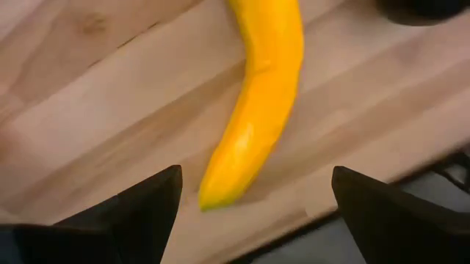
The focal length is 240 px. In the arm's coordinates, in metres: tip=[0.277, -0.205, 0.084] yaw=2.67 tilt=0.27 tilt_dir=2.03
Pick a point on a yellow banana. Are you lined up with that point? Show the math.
Yellow banana: at (257, 102)
Spot straight below the gripper: (237, 130)
Gap right in the picture ≈ 0.011 m
Gap up in the picture ≈ 0.018 m
Picture right, in the arm's axes = (cos(yaw), sin(yaw)) = (cos(2.67), sin(2.67)) = (-0.891, 0.454)
Picture up, in the arm's axes = (-sin(yaw), cos(yaw)) = (-0.454, -0.891)
Move = gap right × picture right + gap up × picture up = 0.011 × (-0.891, 0.454) + 0.018 × (-0.454, -0.891) = (-0.018, -0.011) m
Goal = tip + move = (0.277, -0.205) + (-0.018, -0.011) = (0.259, -0.216) m
Length of the move = √((-0.018)² + (-0.011)²) = 0.021 m
Lined up (within 0.02 m)? 0.021 ≥ 0.02, so no
